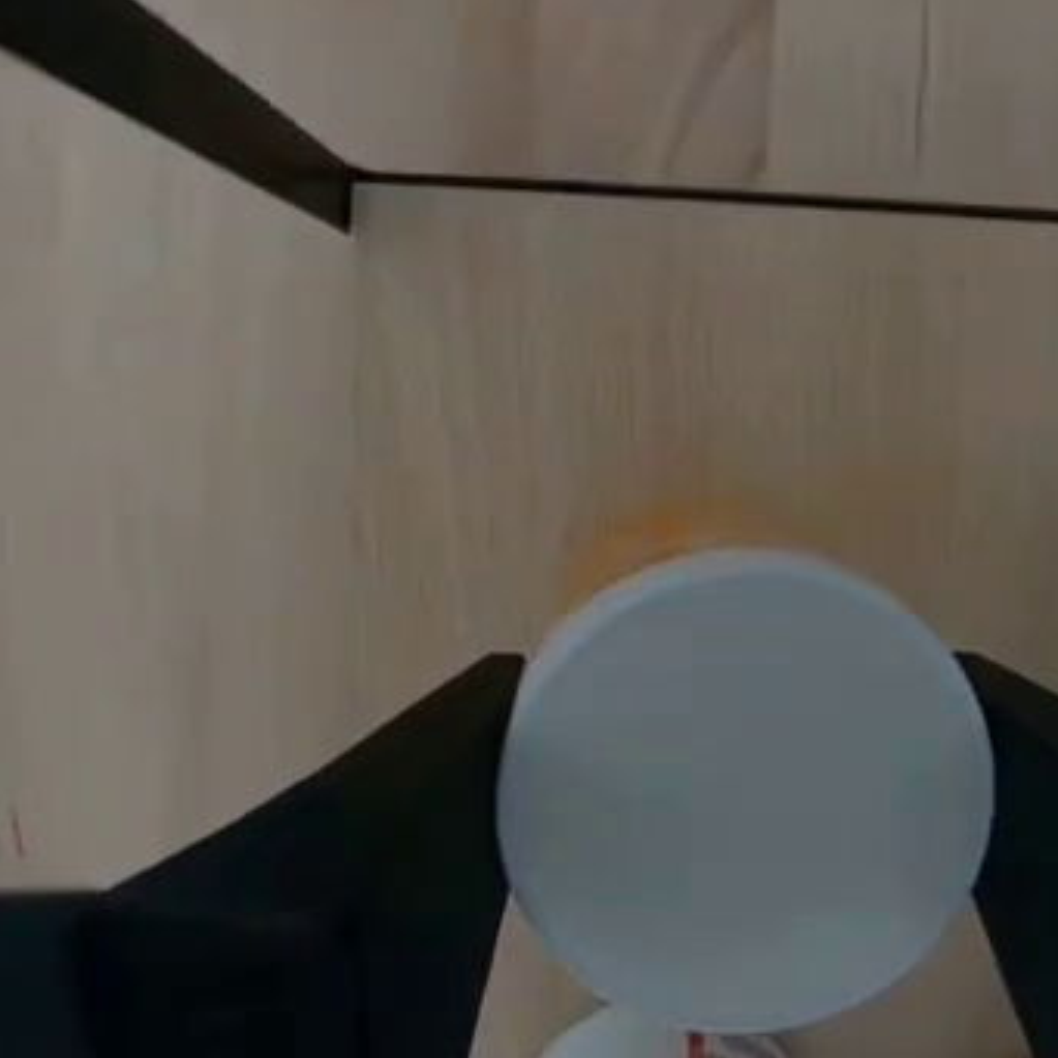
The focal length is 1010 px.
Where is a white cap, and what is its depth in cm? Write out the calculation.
Location: (749, 771)
Opposite edges: (501, 791), (991, 791)
Size in the image = 991 − 501 = 490 px
Actual size ≈ 4.4 cm
Depth = focal length × actual size ÷ size in the image = 1010 × 4.4 ÷ 490 = 9.1 cm
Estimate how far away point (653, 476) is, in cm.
16.2
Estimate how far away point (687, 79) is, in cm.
19.5
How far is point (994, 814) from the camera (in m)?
0.091
